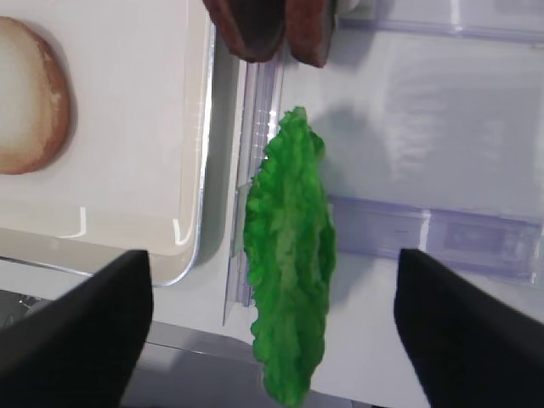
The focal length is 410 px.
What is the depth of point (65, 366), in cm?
7.4
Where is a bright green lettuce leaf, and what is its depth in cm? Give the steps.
Pixel: (290, 235)
Opposite edges: (247, 257), (335, 257)
Apparent size = 335 - 247 = 88 px
Physical size ≈ 3.6 cm
Distance = focal length · physical size / apparent size = 410 · 3.6 / 88 = 16.8 cm
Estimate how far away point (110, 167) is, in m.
0.27
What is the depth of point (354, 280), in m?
0.25
